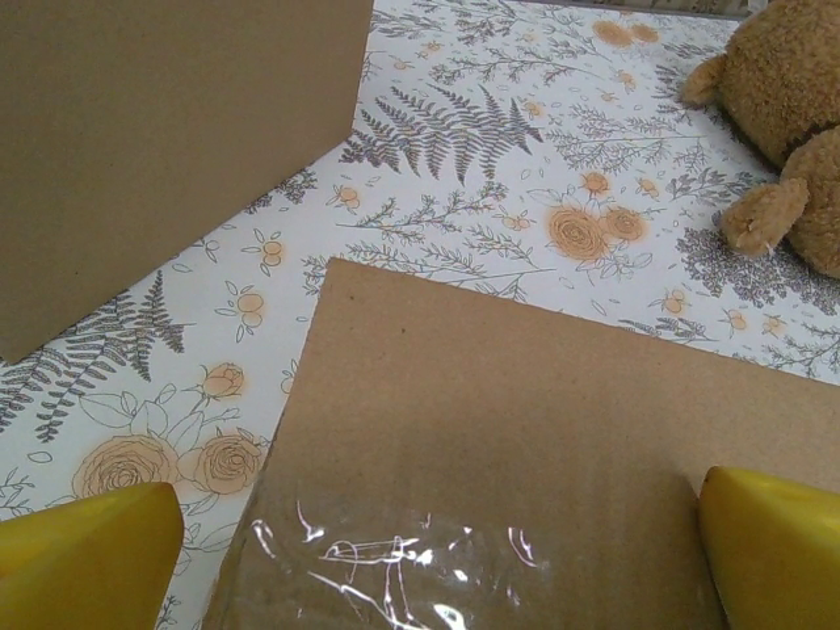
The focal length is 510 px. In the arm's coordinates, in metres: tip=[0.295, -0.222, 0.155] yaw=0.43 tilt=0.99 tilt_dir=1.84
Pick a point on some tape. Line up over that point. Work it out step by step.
Tape: at (395, 566)
Where the gripper would land: (434, 503)
Offset right in the picture ~ -0.007 m
Offset up in the picture ~ -0.011 m
Picture right, in the arm's axes = (cos(yaw), sin(yaw)) = (cos(0.43), sin(0.43)) = (0.909, 0.417)
Picture up, in the arm's axes = (-sin(yaw), cos(yaw)) = (-0.417, 0.909)
Move = offset right * picture right + offset up * picture up = -0.007 * (0.909, 0.417) + (-0.011) * (-0.417, 0.909) = (-0.002, -0.013) m
Goal = tip + move = (0.295, -0.222) + (-0.002, -0.013) = (0.293, -0.235) m
Length of the move = sqrt((-0.002)**2 + (-0.013)**2) = 0.013 m
Already lined up (within 0.02 m)? 0.013 < 0.02, so yes
